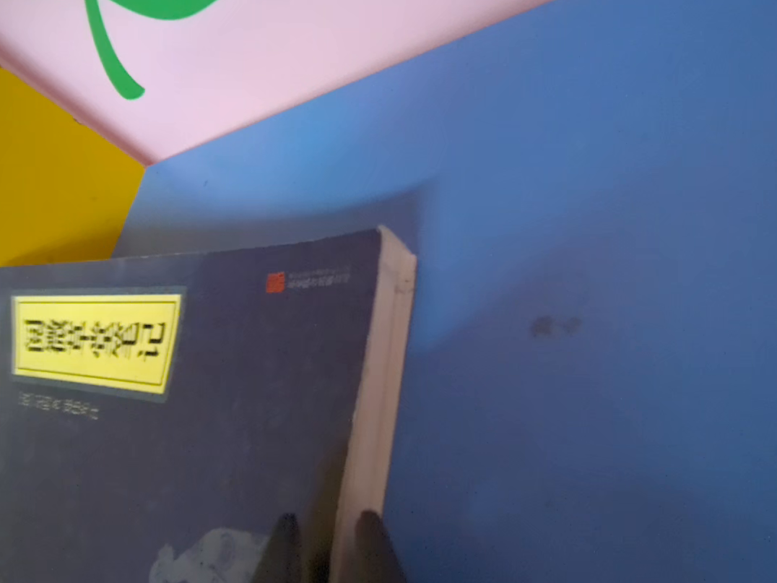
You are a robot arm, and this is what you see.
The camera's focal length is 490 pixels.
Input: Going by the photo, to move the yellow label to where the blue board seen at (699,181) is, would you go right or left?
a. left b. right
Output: b
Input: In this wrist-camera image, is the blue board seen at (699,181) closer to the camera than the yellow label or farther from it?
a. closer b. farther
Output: a
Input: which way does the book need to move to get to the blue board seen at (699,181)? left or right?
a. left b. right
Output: b
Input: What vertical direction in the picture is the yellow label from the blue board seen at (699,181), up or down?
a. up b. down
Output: b
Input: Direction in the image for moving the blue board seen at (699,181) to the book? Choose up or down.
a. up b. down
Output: b
